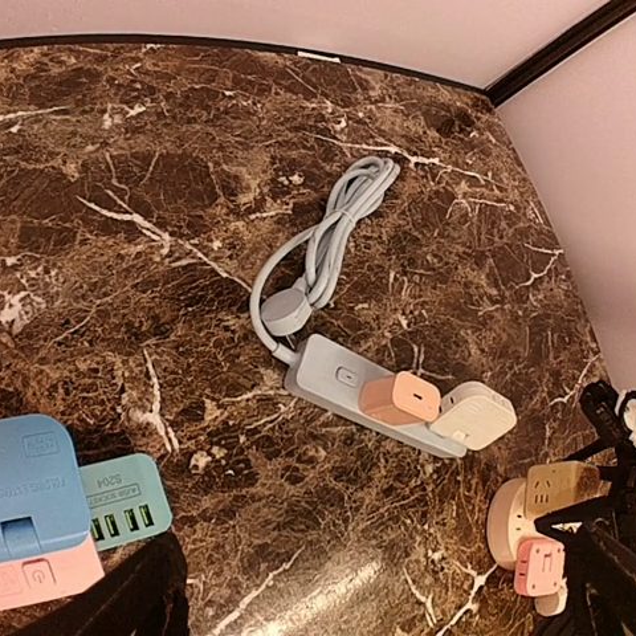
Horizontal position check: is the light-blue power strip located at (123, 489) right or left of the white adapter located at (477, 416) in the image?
left

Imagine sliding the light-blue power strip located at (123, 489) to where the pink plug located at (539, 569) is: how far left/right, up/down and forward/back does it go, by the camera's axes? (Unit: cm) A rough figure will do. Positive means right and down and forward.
31, 15, 16

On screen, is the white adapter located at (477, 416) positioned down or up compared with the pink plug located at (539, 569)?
up

